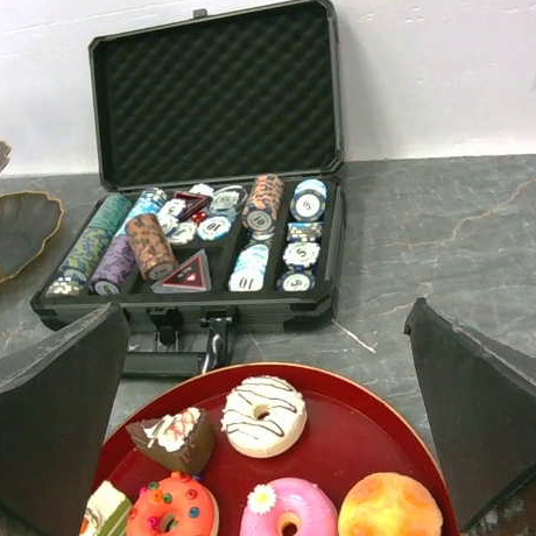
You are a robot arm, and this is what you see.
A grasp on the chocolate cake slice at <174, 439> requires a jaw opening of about 5.6 centimeters.
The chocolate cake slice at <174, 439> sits 39.2 centimeters from the camera.
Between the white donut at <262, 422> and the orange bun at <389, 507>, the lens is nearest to the orange bun.
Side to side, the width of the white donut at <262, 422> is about 6.9 centimeters.
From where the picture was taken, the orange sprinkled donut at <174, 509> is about 36.5 centimeters away.
